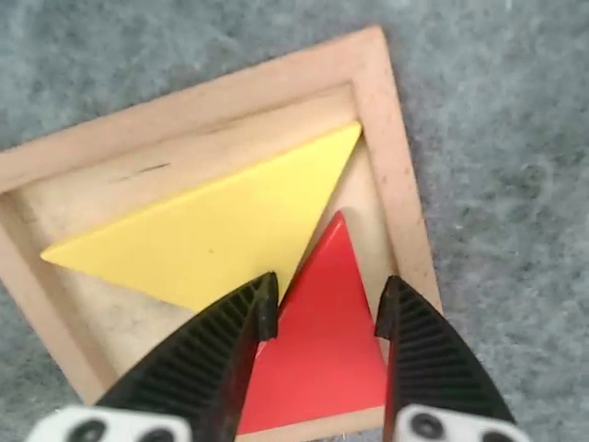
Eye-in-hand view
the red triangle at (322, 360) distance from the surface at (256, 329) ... 1.2 inches
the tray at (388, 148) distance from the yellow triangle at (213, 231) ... 2.1 inches
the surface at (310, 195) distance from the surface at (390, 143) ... 1.0 inches
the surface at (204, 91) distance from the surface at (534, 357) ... 5.2 inches
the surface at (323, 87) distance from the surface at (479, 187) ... 2.0 inches
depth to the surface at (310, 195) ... 4.4 inches
